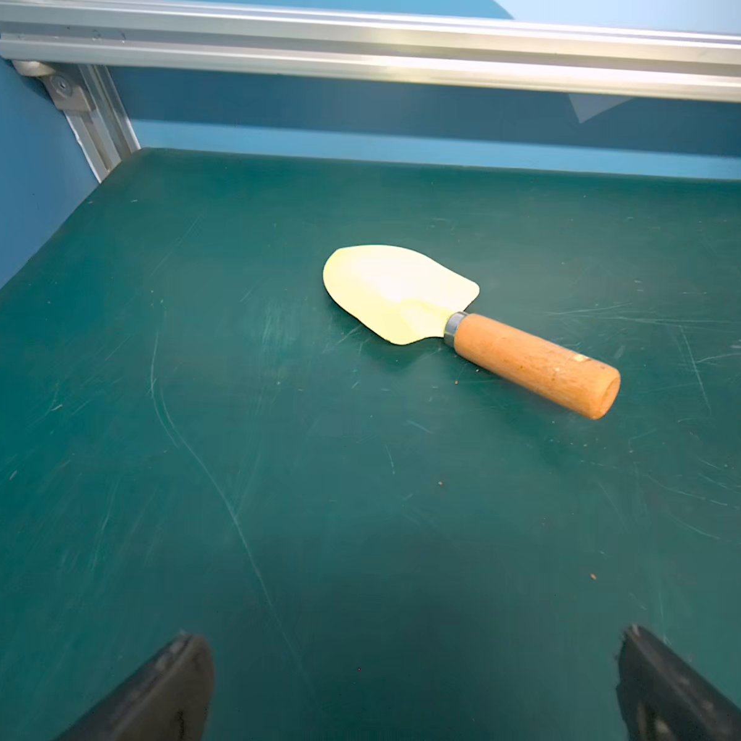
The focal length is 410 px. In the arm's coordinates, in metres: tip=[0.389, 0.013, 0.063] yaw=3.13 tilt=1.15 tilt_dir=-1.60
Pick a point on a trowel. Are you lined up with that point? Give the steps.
Trowel: at (393, 286)
Spot straight below the gripper: (407, 673)
Error right in the image ≈ -0.010 m
Error up in the image ≈ 0.180 m
Image right, in the arm's axes = (cos(yaw), sin(yaw)) = (cos(3.13), sin(3.13)) = (-1.000, 0.012)
Image up, in the arm's axes = (-sin(yaw), cos(yaw)) = (-0.012, -1.000)
Move = error right * image right + error up * image up = -0.010 * (-1.000, 0.012) + 0.180 * (-0.012, -1.000) = (0.008, -0.180) m
New position = tip + move = (0.389, 0.013) + (0.008, -0.180) = (0.397, -0.167) m
Length of the move = sqrt(0.008^2 + (-0.180)^2) = 0.180 m
Lined up (within 0.02 m)? 0.180 >= 0.02, so no
